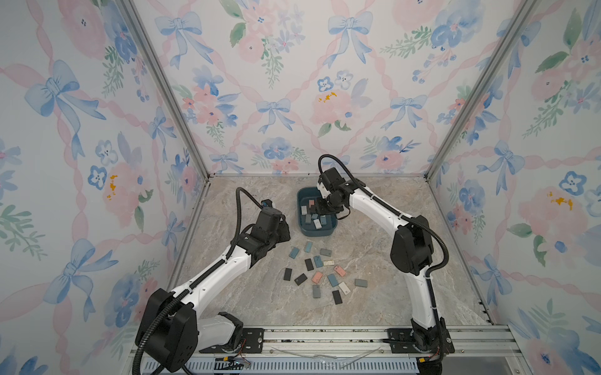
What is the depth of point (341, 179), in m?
0.77
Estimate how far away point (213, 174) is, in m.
1.25
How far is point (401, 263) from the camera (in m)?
0.58
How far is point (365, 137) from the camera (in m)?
1.09
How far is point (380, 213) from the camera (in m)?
0.61
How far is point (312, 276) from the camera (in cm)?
88.9
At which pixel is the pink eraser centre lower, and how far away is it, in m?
(317, 276), 0.887 m
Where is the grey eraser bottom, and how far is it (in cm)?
(316, 288), 86.1 cm
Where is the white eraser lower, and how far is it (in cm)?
(342, 285), 86.5 cm
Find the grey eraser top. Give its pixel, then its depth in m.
(325, 252), 0.955 m
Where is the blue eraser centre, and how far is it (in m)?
(318, 262), 0.922 m
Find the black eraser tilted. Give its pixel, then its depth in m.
(302, 278), 0.885 m
